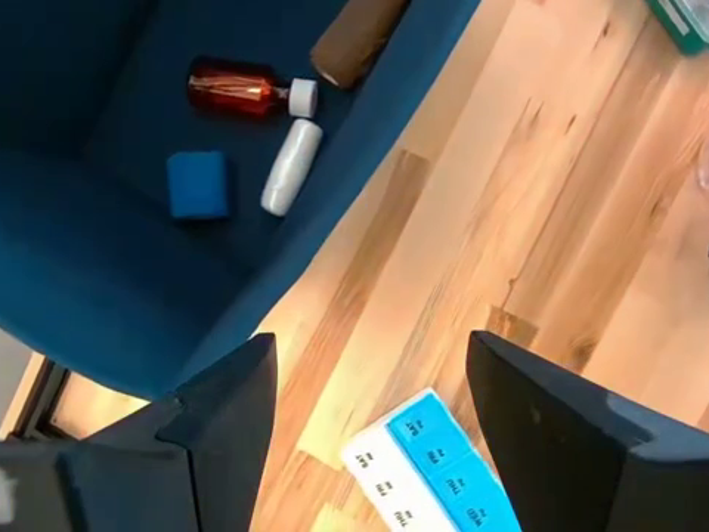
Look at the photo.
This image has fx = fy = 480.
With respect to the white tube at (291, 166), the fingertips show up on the right side of the frame.
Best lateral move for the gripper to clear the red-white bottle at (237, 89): right.
